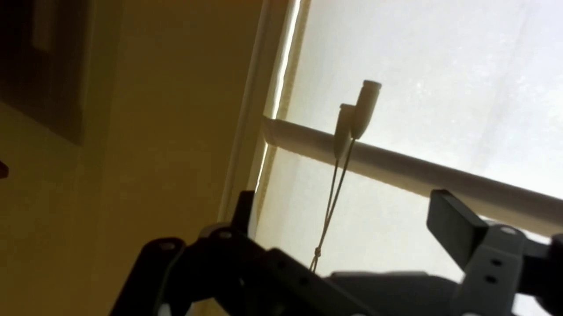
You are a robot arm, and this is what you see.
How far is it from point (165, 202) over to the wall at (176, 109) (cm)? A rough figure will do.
~8 centimeters
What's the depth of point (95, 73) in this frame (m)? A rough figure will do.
Approximately 0.33 meters.
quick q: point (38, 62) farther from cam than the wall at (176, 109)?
yes
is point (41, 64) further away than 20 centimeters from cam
yes
